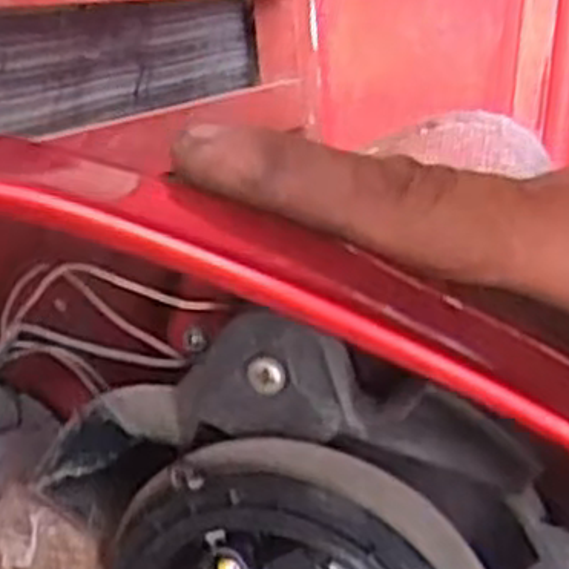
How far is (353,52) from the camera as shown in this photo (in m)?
1.205

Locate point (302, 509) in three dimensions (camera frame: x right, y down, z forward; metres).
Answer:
(0.003, 0.043, 0.209)

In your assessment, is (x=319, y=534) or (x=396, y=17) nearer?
(x=319, y=534)

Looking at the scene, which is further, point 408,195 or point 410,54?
point 410,54

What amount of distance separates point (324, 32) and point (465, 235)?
1.034 m

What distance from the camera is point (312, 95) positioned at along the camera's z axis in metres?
1.182

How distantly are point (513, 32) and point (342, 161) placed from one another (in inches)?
42.85

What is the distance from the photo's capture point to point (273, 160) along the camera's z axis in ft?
0.663

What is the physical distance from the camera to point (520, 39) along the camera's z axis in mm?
1233

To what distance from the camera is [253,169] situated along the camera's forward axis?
20.2 centimetres

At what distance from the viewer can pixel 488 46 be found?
4.004 feet

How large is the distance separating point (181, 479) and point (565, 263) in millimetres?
86

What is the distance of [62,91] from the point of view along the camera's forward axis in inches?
36.47

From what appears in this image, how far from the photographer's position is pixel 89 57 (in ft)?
3.127

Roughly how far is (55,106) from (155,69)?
0.171 meters

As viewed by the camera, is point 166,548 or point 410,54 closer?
point 166,548

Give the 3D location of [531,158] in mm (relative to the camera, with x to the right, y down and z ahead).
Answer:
(197, -101, 869)

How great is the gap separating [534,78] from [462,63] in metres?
0.087

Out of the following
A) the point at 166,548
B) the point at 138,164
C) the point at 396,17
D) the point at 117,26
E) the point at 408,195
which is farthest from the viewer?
the point at 396,17

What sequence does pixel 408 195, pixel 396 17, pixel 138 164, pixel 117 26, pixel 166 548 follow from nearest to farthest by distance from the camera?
1. pixel 408 195
2. pixel 166 548
3. pixel 138 164
4. pixel 117 26
5. pixel 396 17

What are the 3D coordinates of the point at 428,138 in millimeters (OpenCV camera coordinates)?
(122, -124, 917)

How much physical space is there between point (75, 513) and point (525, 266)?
0.369 ft

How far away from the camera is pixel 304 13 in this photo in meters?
1.176
